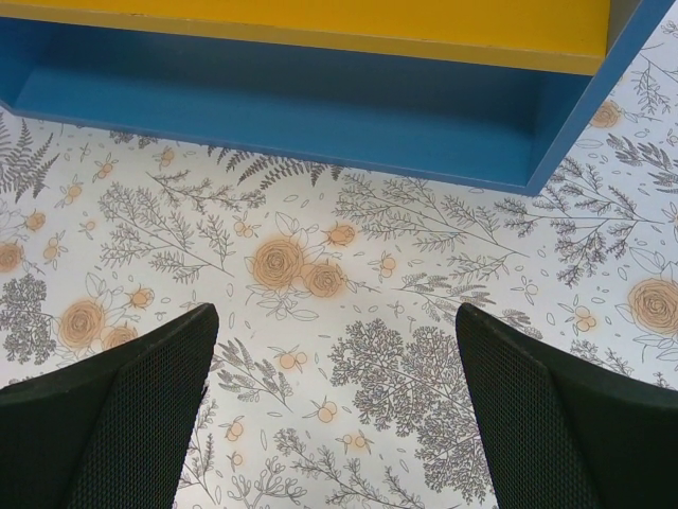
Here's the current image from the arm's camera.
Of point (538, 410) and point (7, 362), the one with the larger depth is point (7, 362).
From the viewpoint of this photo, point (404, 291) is 31.6 cm away.
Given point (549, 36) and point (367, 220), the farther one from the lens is point (367, 220).
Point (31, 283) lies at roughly 36.0 cm from the camera.
